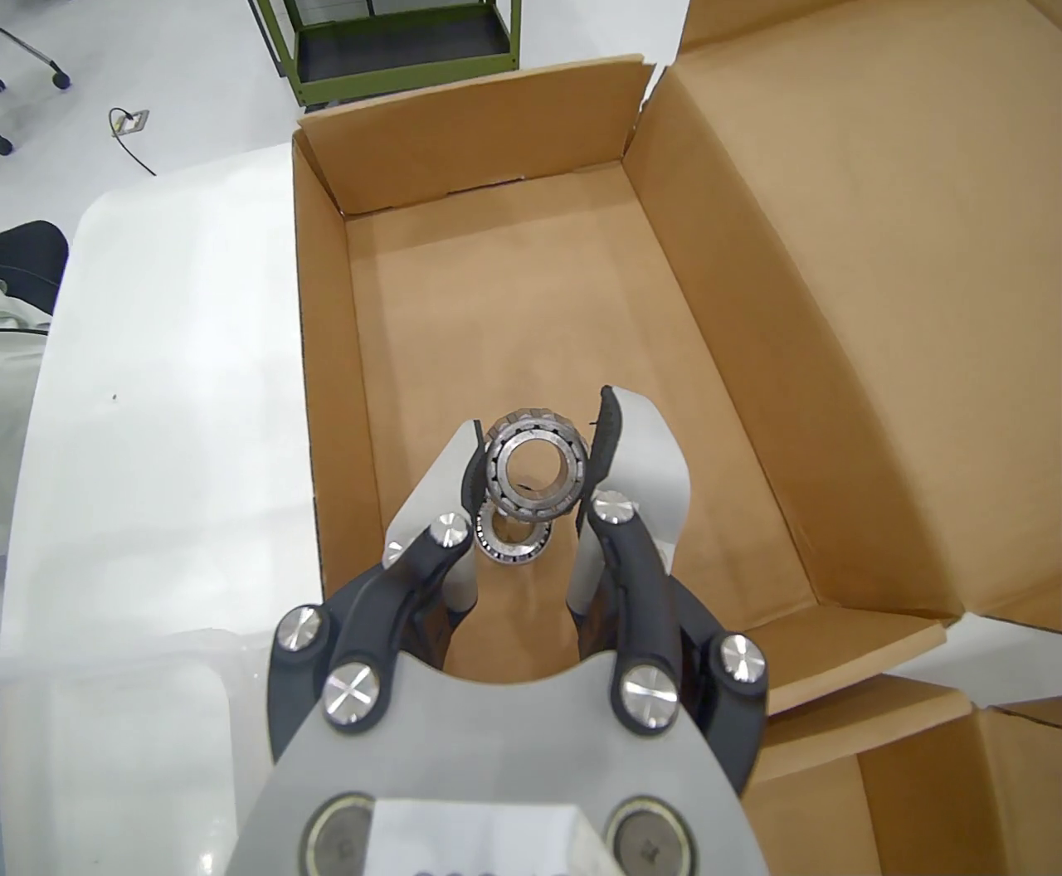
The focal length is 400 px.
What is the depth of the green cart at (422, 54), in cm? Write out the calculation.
True size ≈ 64.1 cm
Endpoints: (276, 54), (518, 54)
Size in the image = 518 − 276 = 242 px
Depth = focal length × true size ÷ size in the image = 400 × 64.1 ÷ 242 = 106.0 cm
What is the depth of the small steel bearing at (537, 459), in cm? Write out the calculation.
True size ≈ 3.5 cm
Endpoints: (537, 408), (537, 521)
Size in the image = 521 − 408 = 113 px
Depth = focal length × true size ÷ size in the image = 400 × 3.5 ÷ 113 = 12.4 cm
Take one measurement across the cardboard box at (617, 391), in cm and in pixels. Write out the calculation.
True size ≈ 22.0 cm
Endpoints: (308, 424), (850, 367)
Size in the image = √((850 − 308)² + (424 − 367)²) = 545 px
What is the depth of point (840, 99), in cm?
17.9
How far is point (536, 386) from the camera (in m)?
0.22
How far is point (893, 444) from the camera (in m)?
0.14
